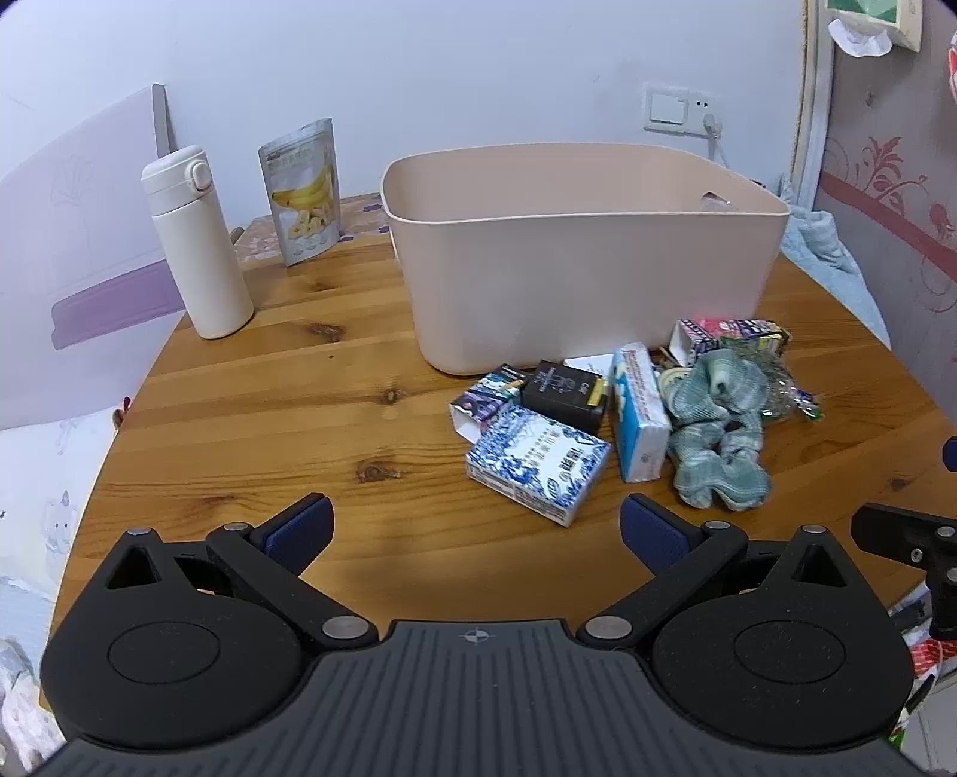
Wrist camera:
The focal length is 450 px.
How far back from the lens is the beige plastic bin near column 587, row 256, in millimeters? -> Around 241 millimeters
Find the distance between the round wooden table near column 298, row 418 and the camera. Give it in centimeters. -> Around 29.3 centimeters
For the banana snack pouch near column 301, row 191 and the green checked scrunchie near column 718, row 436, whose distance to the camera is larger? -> The banana snack pouch
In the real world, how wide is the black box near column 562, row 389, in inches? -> Around 1.9 inches
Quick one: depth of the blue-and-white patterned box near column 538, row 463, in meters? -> Around 0.226 meters
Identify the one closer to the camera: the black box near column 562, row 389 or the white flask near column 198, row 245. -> The black box
